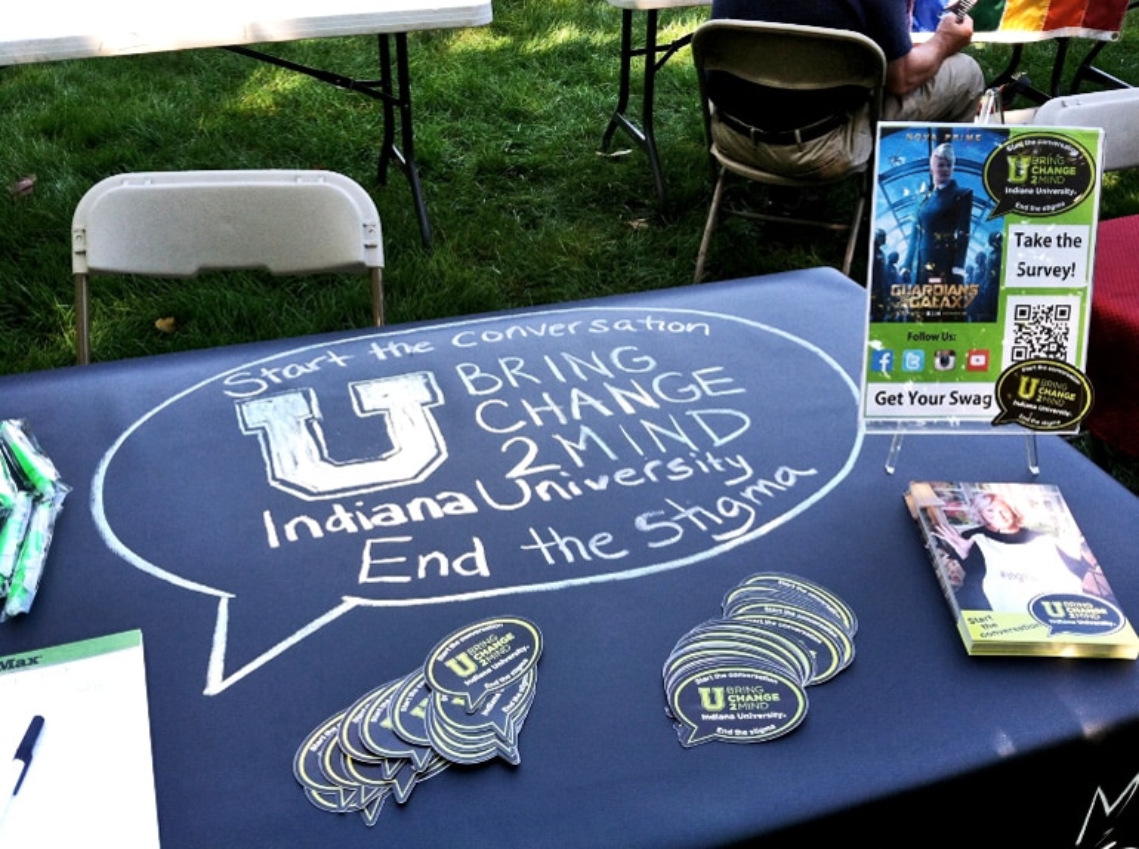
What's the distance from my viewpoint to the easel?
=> About 5.5 ft.
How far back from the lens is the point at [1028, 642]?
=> About 4.7 ft.
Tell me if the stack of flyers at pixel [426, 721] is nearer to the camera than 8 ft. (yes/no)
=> Yes.
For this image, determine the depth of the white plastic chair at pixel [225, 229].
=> About 7.2 ft.
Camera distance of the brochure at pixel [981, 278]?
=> About 5.2 ft.
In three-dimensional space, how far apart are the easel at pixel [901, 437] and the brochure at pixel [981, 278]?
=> About 0.6 ft.
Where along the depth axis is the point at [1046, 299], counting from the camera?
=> About 5.2 ft.
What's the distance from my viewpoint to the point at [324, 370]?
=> About 6.1 ft.
